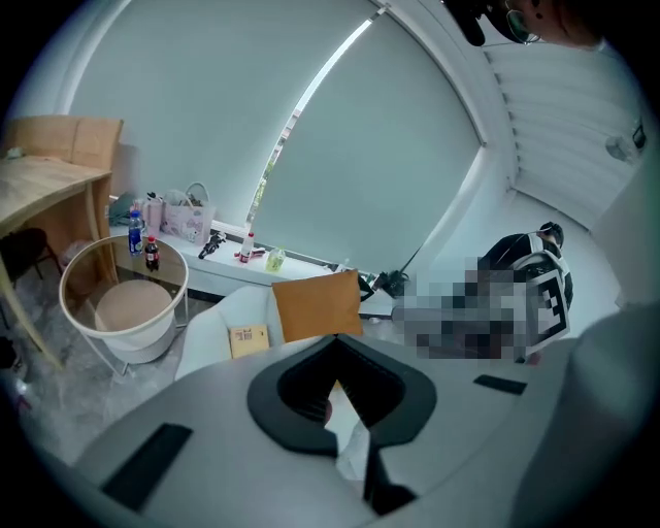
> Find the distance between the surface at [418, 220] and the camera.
145.5 cm
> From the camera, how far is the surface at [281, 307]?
64.7 cm
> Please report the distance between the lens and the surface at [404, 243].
158.6 cm
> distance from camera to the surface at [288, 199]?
94.9 cm
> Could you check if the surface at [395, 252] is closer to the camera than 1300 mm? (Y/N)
N
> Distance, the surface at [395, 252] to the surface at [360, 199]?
76.3 cm
